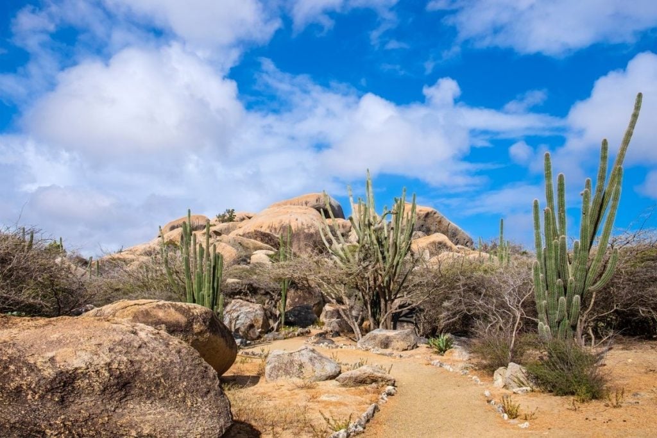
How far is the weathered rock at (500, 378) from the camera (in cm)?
803.9
